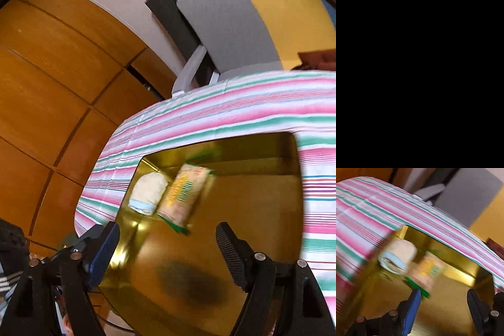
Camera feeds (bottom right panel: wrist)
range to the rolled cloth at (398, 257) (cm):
20.9
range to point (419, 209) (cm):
41.2
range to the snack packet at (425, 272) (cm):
23.1
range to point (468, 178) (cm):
72.4
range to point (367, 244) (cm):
24.4
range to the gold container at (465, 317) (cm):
21.3
